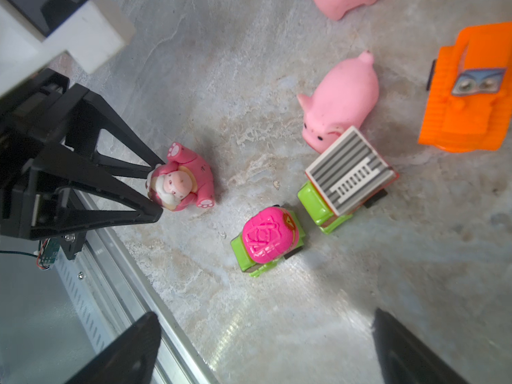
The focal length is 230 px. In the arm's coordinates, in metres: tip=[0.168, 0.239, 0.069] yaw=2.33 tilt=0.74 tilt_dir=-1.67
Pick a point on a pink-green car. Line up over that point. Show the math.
Pink-green car: at (266, 238)
Spot straight below the gripper: (312, 284)
Offset right in the picture ~ -0.013 m
Offset up in the picture ~ 0.030 m
Picture right, in the arm's axes = (cos(yaw), sin(yaw)) = (cos(2.33), sin(2.33)) = (-0.688, 0.725)
Picture up, in the arm's axes = (-sin(yaw), cos(yaw)) = (-0.725, -0.688)
Move = offset right * picture right + offset up * picture up = -0.013 * (-0.688, 0.725) + 0.030 * (-0.725, -0.688) = (-0.013, -0.030) m
Target = tip + move = (0.168, 0.239) + (-0.013, -0.030) = (0.155, 0.209) m
Length of the move = sqrt((-0.013)**2 + (-0.030)**2) = 0.033 m
Lined up to begin with (within 0.02 m)? 0.033 >= 0.02, so no
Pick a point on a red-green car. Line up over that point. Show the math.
Red-green car: at (346, 181)
Spot straight below the gripper: (312, 284)
Offset right in the picture ~ 0.030 m
Offset up in the picture ~ 0.055 m
Picture right, in the arm's axes = (cos(yaw), sin(yaw)) = (cos(2.33), sin(2.33)) = (-0.688, 0.725)
Picture up, in the arm's axes = (-sin(yaw), cos(yaw)) = (-0.725, -0.688)
Move = offset right * picture right + offset up * picture up = 0.030 * (-0.688, 0.725) + 0.055 * (-0.725, -0.688) = (-0.061, -0.016) m
Target = tip + move = (0.168, 0.239) + (-0.061, -0.016) = (0.107, 0.223) m
Length of the move = sqrt((-0.061)**2 + (-0.016)**2) = 0.063 m
Lined up to begin with (within 0.02 m)? 0.063 >= 0.02, so no
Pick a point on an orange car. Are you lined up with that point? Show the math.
Orange car: at (473, 89)
Spot straight below the gripper: (312, 284)
Offset right in the picture ~ 0.076 m
Offset up in the picture ~ 0.085 m
Picture right, in the arm's axes = (cos(yaw), sin(yaw)) = (cos(2.33), sin(2.33)) = (-0.688, 0.725)
Picture up, in the arm's axes = (-sin(yaw), cos(yaw)) = (-0.725, -0.688)
Move = offset right * picture right + offset up * picture up = 0.076 * (-0.688, 0.725) + 0.085 * (-0.725, -0.688) = (-0.114, -0.003) m
Target = tip + move = (0.168, 0.239) + (-0.114, -0.003) = (0.054, 0.236) m
Length of the move = sqrt((-0.114)**2 + (-0.003)**2) = 0.114 m
Lined up (within 0.02 m)? 0.114 >= 0.02, so no
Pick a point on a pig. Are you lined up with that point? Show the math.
Pig: at (343, 100)
Spot straight below the gripper: (312, 284)
Offset right in the picture ~ 0.027 m
Offset up in the picture ~ 0.094 m
Picture right, in the arm's axes = (cos(yaw), sin(yaw)) = (cos(2.33), sin(2.33)) = (-0.688, 0.725)
Picture up, in the arm's axes = (-sin(yaw), cos(yaw)) = (-0.725, -0.688)
Move = offset right * picture right + offset up * picture up = 0.027 * (-0.688, 0.725) + 0.094 * (-0.725, -0.688) = (-0.087, -0.045) m
Target = tip + move = (0.168, 0.239) + (-0.087, -0.045) = (0.081, 0.194) m
Length of the move = sqrt((-0.087)**2 + (-0.045)**2) = 0.098 m
Lined up (within 0.02 m)? 0.098 >= 0.02, so no
